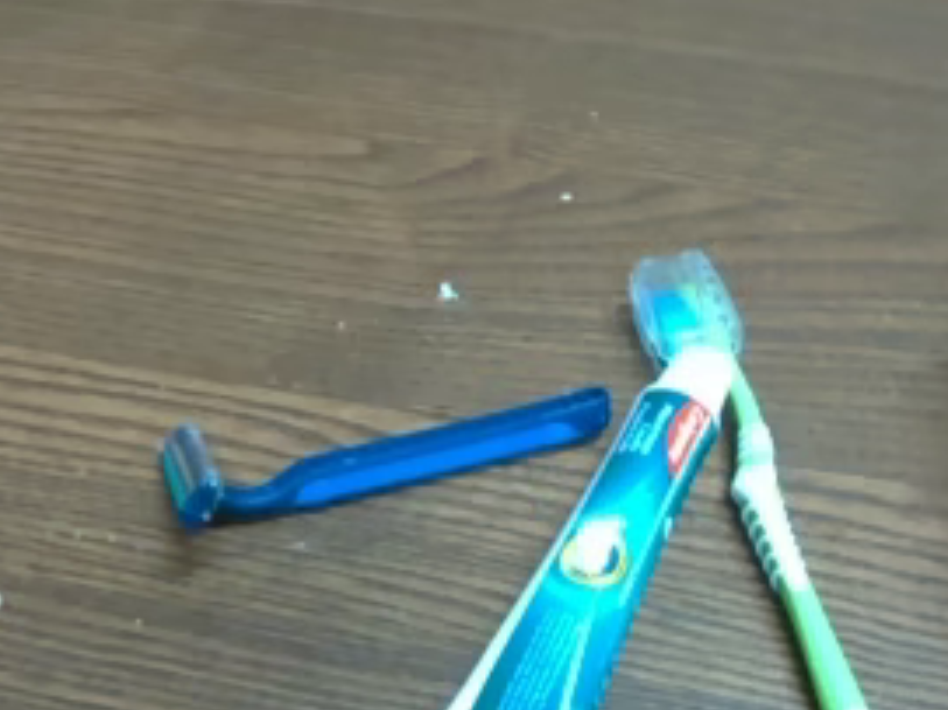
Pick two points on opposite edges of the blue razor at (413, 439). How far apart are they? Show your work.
True size: about 11.4 cm
Endpoints: (165, 481), (610, 407)
Size in pixels = sqrt((610 - 165)^2 + (481 - 407)^2) = 451 px
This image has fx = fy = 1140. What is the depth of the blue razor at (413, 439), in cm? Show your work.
Depth = focal length * true size / size in pixels = 1140 * 11.4 / 451 = 28.8 cm
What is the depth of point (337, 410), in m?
0.300
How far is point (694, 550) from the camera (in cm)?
27.6
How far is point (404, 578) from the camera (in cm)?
26.6
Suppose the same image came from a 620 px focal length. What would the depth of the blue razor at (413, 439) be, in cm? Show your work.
Depth = focal length * true size / size in pixels = 620 * 11.4 / 451 = 15.7 cm
